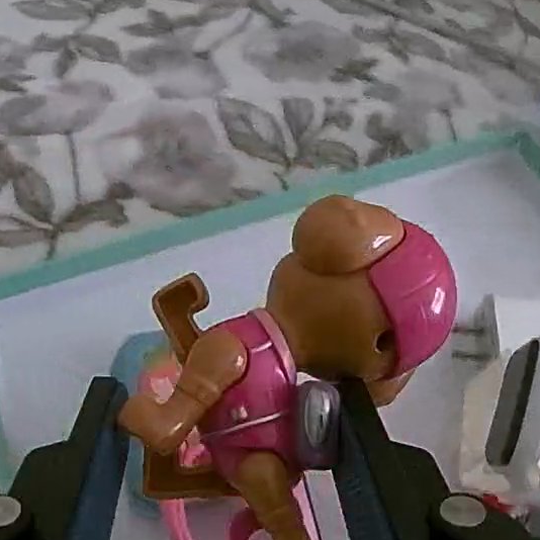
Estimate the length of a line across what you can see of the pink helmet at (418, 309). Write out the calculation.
Actual size ≈ 2.5 cm
Edges: (402, 238), (429, 356)
Size in pixels = √((429 - 402)² + (356 - 238)²) = 121 px
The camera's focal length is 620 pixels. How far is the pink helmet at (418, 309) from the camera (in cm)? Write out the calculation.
Distance = focal length · actual size / size in pixels = 620 · 2.5 / 121 = 12.8 cm
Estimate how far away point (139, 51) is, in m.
0.382
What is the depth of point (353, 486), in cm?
10.3
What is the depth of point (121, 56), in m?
0.378
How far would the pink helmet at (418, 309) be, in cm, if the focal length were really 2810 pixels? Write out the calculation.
Distance = focal length · actual size / size in pixels = 2810 · 2.5 / 121 = 58.1 cm
